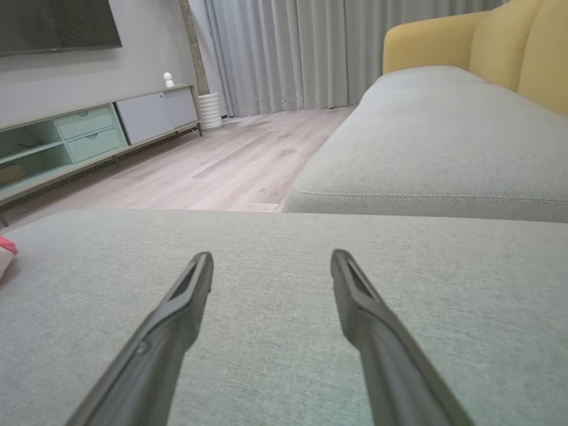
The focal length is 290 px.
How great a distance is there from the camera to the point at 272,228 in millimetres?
313

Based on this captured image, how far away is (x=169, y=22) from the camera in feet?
9.744

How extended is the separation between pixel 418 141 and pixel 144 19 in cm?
308.8

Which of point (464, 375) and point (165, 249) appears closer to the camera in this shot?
point (464, 375)

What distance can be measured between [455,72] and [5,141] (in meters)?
2.612

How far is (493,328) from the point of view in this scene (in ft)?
0.539

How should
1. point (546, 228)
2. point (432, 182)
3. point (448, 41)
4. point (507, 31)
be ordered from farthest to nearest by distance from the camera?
point (448, 41)
point (507, 31)
point (432, 182)
point (546, 228)

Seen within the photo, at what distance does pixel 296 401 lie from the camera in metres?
0.136

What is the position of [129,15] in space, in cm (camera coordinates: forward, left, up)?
(254.4, 133.9, 171.6)

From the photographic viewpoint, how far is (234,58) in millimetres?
3594

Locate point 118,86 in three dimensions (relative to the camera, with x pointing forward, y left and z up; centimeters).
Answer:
(246.0, 140.3, 107.7)

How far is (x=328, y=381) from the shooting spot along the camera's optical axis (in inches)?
5.69

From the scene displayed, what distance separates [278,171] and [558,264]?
4.871 feet

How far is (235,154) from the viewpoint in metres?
2.147

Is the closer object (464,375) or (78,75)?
(464,375)

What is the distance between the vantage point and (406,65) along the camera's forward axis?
236.0 centimetres

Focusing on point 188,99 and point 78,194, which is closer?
point 78,194

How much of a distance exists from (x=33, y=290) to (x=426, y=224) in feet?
1.247

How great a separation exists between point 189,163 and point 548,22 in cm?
192.6

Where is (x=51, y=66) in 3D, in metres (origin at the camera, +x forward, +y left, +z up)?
(1.964, 1.616, 1.022)

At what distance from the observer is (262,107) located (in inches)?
147.52

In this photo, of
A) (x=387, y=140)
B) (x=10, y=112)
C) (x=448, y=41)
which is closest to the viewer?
(x=387, y=140)

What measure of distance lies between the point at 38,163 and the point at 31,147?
19.7 cm
